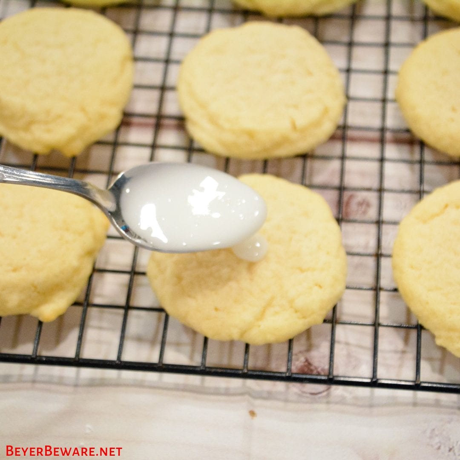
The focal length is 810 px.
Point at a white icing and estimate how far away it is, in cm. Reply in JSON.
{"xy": [189, 207], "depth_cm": 26.6}
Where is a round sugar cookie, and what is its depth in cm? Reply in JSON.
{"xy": [264, 281], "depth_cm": 28.0}
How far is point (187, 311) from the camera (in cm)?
28.1
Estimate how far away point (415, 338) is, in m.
0.29
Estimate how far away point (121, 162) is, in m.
0.32
